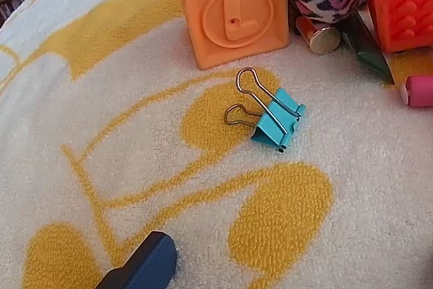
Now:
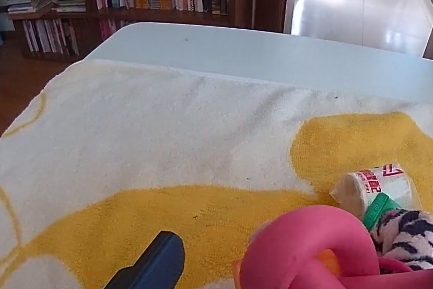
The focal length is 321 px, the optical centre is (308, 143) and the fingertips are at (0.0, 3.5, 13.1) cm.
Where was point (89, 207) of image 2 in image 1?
[75, 20]
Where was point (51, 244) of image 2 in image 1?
[44, 49]
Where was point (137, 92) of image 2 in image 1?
out of view
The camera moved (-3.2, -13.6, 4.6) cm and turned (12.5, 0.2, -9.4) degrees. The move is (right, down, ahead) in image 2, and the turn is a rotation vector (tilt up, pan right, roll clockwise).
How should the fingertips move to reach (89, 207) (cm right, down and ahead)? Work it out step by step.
Match in image 1: (75, 20)
Lens distortion: too large to triangulate
Depth ≈ 18.5 cm
Right of the camera ≈ -15.5 cm
Down from the camera ≈ 4.6 cm
From the fingertips = (right, down, depth) - fingertips = (-15.5, 4.6, 18.5) - (0.0, 3.5, 13.1) = (-15.5, 1.1, 5.4) cm
Between the fingers? no
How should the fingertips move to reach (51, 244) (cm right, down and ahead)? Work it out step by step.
Match in image 1: (44, 49)
Lens distortion: too large to triangulate
Depth ≈ 15.7 cm
Right of the camera ≈ -17.3 cm
Down from the camera ≈ 6.8 cm
From the fingertips = (right, down, depth) - fingertips = (-17.3, 6.8, 15.7) - (0.0, 3.5, 13.1) = (-17.3, 3.3, 2.6) cm
Between the fingers? no
